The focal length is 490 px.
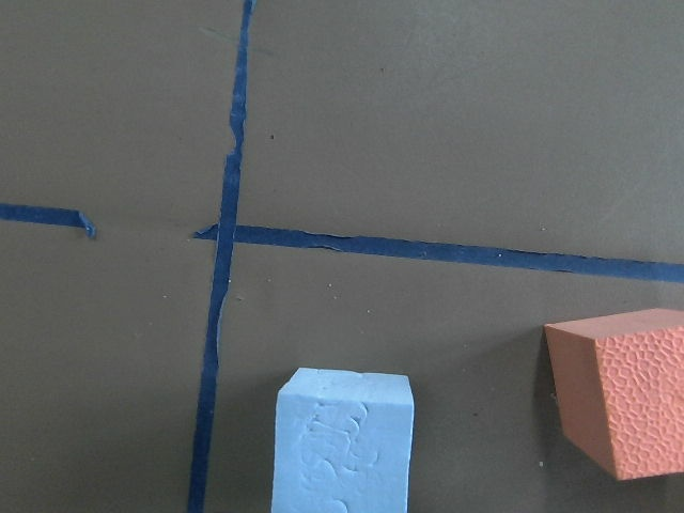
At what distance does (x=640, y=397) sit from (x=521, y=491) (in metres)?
0.10

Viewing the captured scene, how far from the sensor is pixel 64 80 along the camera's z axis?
0.29 meters

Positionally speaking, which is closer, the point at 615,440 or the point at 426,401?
the point at 615,440

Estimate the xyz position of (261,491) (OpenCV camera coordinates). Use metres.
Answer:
(-0.046, 0.131, 0.275)

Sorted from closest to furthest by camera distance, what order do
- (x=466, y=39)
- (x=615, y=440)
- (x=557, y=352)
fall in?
(x=615, y=440) → (x=557, y=352) → (x=466, y=39)

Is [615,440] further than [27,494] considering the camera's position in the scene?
No

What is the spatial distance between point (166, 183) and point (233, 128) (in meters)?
0.05

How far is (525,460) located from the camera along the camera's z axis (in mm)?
265

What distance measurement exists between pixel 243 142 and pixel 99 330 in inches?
5.35

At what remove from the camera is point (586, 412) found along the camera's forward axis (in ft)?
0.74

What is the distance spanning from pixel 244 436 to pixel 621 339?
19.7cm

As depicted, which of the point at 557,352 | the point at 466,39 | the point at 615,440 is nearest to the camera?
the point at 615,440

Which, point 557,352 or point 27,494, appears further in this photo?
point 27,494

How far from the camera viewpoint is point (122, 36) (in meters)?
0.29

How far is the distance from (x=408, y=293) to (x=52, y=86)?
0.792 feet

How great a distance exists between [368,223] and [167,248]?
116 millimetres

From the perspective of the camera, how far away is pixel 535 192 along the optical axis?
27.0cm

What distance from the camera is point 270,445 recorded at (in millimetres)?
275

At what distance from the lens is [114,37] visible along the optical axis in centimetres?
29.0

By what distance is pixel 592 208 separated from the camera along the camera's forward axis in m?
0.27

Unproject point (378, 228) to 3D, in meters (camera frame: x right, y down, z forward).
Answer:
(0.020, -0.015, 0.275)

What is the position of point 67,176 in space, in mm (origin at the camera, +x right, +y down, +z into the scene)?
(-161, -46, 289)

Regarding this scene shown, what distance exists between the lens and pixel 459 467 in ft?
0.88
